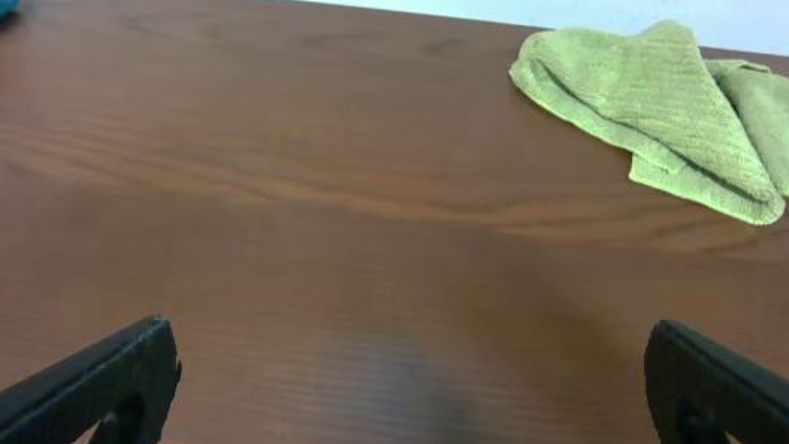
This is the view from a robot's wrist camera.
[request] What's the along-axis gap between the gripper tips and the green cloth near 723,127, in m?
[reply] Estimated 0.266 m.
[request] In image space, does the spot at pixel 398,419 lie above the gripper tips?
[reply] No.
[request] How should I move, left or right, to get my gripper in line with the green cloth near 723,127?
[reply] I'm going with right.
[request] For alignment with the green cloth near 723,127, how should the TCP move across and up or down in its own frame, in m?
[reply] The gripper should go 0.232 m to the right and 0.040 m down.
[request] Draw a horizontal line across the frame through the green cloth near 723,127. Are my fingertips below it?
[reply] Yes.
